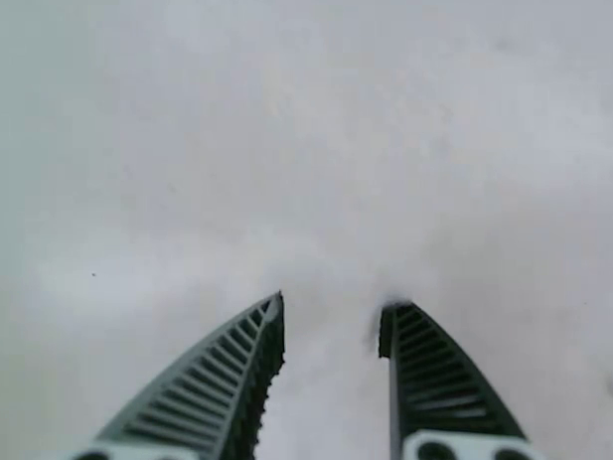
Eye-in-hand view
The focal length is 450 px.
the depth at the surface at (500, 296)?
14 cm

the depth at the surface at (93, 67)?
12 cm

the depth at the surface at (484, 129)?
13 cm

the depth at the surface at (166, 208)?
13 cm

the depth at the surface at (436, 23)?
12 cm

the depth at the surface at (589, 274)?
14 cm

